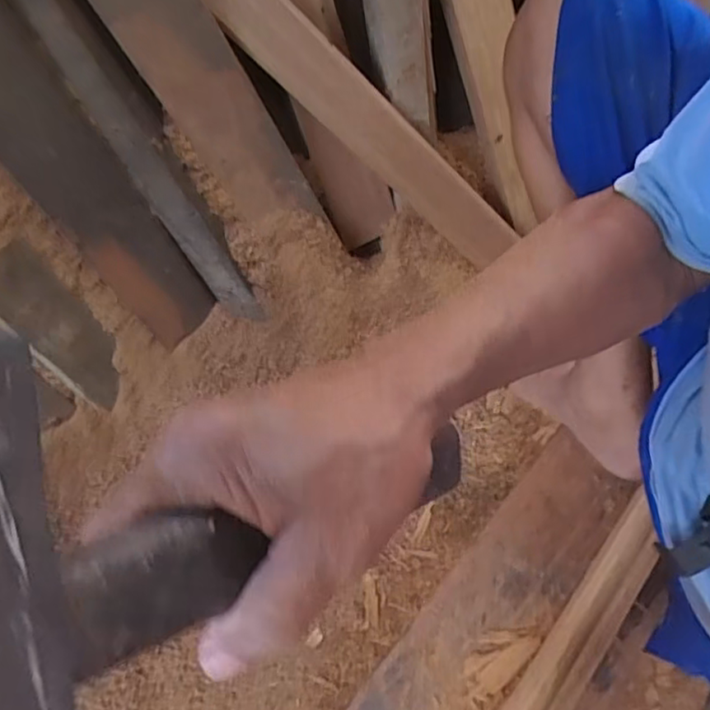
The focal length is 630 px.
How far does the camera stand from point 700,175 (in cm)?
29.2

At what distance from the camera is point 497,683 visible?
595 millimetres

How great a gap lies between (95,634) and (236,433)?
2.64 inches

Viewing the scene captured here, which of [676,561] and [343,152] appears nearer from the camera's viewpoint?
[676,561]

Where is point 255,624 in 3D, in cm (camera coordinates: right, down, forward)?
(-3.2, 8.8, 21.6)

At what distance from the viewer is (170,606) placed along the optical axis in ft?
0.644

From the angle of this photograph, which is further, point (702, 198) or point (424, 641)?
point (424, 641)

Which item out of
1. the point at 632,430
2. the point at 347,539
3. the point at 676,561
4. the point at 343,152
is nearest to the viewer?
the point at 347,539

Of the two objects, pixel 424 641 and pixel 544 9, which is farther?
pixel 424 641

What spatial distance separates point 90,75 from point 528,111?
1.693 ft

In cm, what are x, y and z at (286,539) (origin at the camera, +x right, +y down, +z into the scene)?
(-2.3, 6.2, 21.9)

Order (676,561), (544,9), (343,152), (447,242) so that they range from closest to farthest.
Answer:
(676,561) < (544,9) < (343,152) < (447,242)

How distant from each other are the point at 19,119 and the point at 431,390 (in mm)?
692

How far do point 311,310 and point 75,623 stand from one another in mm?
919

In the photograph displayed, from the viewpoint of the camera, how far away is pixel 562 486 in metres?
0.670

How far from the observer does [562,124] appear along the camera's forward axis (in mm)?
463

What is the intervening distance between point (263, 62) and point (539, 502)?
625 mm

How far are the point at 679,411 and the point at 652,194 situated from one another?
0.205 metres

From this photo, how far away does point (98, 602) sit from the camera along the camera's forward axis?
0.583 ft

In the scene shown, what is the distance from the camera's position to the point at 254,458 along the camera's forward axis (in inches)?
8.39

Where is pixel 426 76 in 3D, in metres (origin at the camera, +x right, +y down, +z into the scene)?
(0.103, -0.406, 0.882)

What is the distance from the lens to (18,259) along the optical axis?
83.6 centimetres

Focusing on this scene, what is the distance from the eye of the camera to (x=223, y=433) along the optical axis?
8.42 inches
